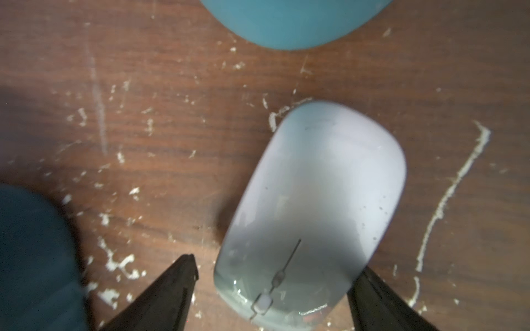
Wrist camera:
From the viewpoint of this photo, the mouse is 3.2 inches away.
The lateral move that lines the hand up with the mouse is 0.3 inches to the right.
